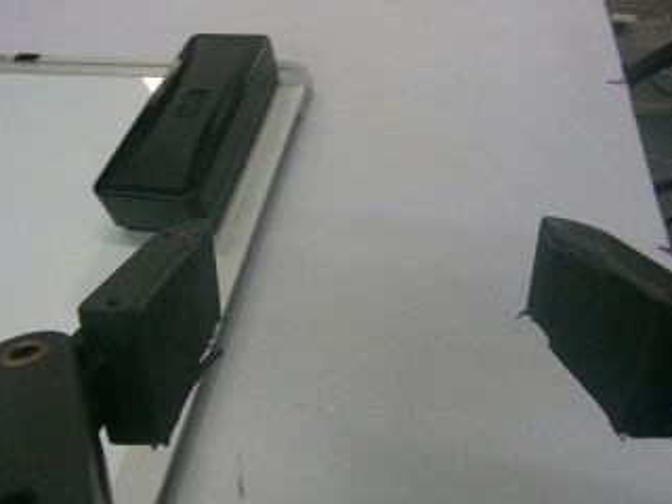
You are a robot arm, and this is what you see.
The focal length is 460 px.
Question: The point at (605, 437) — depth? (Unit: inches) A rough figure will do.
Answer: 6in

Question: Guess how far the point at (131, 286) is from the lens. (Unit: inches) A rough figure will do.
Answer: 3in

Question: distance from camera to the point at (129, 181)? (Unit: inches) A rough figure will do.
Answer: 8in

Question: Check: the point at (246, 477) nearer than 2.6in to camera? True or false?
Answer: False

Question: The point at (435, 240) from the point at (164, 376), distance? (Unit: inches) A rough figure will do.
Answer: 6in

